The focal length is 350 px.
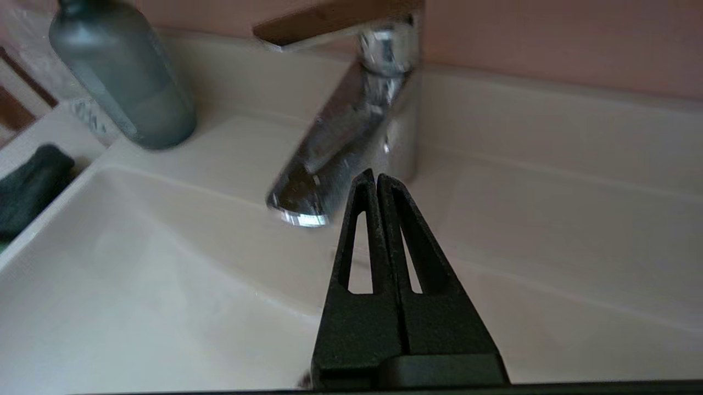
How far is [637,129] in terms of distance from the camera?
247mm

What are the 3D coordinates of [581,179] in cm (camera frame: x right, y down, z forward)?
(19.2, -1.8, 29.2)

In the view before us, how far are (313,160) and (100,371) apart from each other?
318 mm

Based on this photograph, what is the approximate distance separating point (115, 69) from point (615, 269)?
1.398 feet

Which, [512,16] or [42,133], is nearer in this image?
[512,16]

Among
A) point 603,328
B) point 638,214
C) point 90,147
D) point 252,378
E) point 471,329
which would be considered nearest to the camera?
point 471,329

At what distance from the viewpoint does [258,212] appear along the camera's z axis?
1.029ft

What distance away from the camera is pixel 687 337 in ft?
0.70

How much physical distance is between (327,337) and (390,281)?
0.02 metres

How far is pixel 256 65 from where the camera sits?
0.34 m

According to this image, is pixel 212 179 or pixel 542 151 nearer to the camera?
pixel 542 151

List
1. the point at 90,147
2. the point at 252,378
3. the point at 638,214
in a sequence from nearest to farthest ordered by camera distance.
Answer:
the point at 638,214
the point at 252,378
the point at 90,147

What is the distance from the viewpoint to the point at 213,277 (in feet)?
1.25

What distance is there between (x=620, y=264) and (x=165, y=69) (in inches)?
16.30

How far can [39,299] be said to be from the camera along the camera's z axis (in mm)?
326

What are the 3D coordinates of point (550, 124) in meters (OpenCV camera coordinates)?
(0.155, -0.059, 0.271)

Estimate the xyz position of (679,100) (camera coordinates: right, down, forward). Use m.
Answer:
(0.223, -0.068, 0.236)

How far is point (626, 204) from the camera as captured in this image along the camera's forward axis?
273 millimetres

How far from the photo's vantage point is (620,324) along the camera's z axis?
8.95 inches

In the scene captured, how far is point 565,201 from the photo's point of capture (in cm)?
28.3

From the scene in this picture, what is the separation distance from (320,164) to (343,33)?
71 mm

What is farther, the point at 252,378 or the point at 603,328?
the point at 252,378

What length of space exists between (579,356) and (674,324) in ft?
0.20
